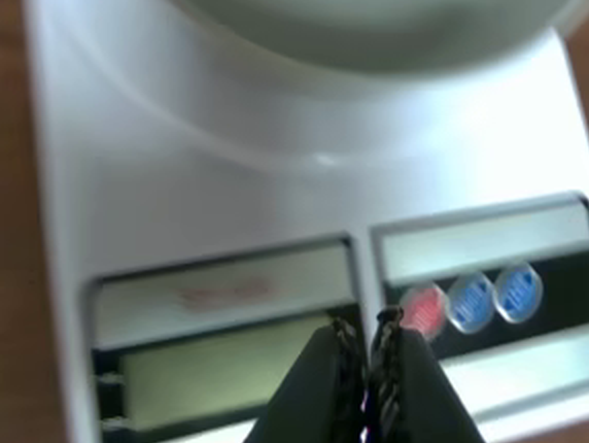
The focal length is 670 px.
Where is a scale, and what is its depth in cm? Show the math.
Location: (272, 200)
Edges: (41, 162), (575, 98)
Span in pixels = √((575 - 41)² + (162 - 98)²) = 538 px
Actual span ≈ 15.0 cm
Distance = focal length · actual span / span in pixels = 670 · 15.0 / 538 = 18.7 cm
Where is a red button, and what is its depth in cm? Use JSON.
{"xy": [423, 299], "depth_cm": 18.1}
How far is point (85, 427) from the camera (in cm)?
15.4
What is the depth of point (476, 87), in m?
0.191
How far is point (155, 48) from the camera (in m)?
0.163
